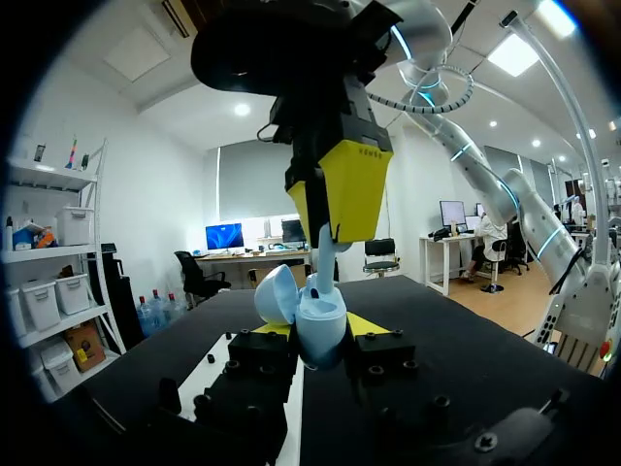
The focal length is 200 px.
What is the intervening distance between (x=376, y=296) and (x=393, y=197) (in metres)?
2.71

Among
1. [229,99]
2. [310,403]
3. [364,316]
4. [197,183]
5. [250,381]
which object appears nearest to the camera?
[250,381]

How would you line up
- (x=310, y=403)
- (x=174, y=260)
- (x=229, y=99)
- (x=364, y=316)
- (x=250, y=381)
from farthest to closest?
(x=174, y=260) > (x=229, y=99) > (x=364, y=316) > (x=310, y=403) > (x=250, y=381)

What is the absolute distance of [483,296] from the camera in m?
1.67

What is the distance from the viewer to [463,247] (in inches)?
104.00

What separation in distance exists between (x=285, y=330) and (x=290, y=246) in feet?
8.71

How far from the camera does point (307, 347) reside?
0.08m

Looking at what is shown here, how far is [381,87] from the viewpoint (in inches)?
69.85

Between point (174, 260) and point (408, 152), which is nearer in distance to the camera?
point (174, 260)

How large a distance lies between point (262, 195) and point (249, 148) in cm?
85.3

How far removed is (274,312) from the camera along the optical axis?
0.09m

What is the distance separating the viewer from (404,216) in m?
2.85

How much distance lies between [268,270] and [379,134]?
1.53 m

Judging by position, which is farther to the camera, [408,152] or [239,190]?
[239,190]

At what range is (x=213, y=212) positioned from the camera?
115.15 inches

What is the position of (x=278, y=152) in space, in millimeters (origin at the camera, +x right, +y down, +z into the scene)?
(-636, -1296, 2924)

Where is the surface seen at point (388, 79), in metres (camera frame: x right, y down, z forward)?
(0.724, -1.673, 1.599)

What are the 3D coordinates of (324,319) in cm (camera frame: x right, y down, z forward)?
(0.2, 3.5, 8.1)

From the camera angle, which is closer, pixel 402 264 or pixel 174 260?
pixel 174 260

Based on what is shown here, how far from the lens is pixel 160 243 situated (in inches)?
75.01

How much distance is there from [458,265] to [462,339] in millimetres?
3068

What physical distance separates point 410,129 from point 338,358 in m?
3.33

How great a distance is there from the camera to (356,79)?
0.257ft
